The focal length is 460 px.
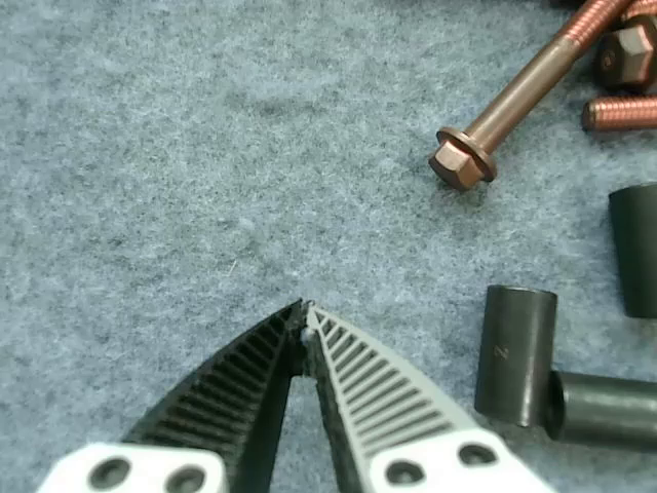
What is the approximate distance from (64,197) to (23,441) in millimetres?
80

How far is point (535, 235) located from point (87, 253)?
0.140 meters

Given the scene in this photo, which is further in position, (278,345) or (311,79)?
(311,79)

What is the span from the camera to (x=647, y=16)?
0.409ft

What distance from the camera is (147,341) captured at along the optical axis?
0.146 metres

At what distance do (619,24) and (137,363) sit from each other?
6.86 inches

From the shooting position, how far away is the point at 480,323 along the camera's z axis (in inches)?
5.26

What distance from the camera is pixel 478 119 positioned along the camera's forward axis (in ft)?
0.421

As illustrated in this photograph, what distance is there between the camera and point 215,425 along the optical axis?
8.4 cm

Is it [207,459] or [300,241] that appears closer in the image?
[207,459]

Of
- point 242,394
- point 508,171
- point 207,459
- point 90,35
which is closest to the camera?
point 207,459

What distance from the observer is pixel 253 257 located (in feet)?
0.474

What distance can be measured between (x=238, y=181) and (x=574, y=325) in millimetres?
108

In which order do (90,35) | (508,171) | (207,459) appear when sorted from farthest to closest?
(90,35) > (508,171) > (207,459)

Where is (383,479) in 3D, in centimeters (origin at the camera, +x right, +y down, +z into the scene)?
(0.8, 3.4, 6.8)

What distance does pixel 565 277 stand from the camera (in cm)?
13.2

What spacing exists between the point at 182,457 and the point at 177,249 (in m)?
0.087

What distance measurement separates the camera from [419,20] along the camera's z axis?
0.145 m

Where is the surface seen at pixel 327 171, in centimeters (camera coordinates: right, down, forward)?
(0.0, -2.3, 14.4)

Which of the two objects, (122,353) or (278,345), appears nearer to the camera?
(278,345)

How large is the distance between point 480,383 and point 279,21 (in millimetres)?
126

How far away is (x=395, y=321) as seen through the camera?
13.7cm

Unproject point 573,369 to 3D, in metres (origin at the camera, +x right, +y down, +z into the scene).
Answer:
(0.068, 0.034, 0.129)
